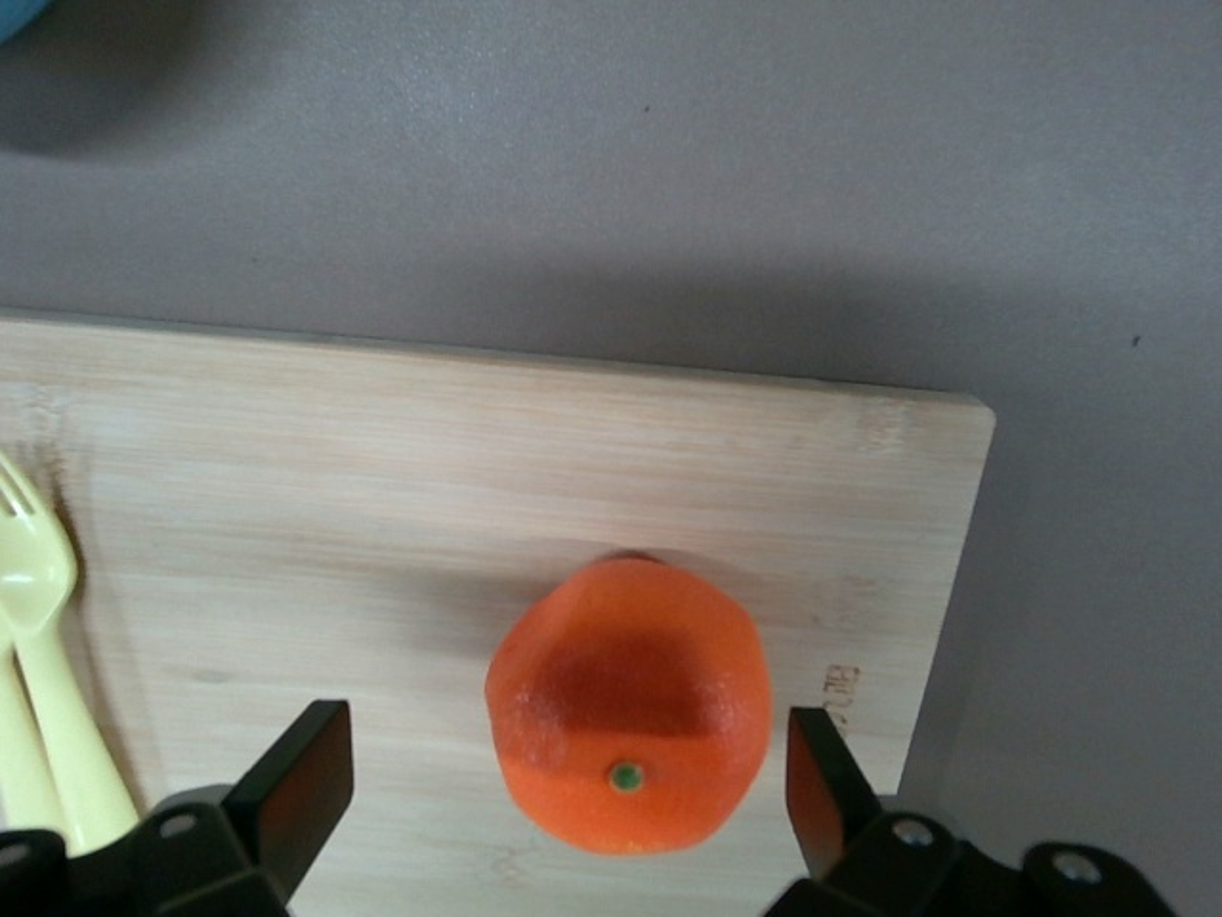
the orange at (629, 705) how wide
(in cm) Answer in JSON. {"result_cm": 7.0}
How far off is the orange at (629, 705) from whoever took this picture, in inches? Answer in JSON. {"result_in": 6.8}
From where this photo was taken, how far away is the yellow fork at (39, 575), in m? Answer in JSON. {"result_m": 0.213}
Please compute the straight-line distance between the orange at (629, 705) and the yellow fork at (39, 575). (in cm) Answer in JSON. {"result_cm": 17.7}
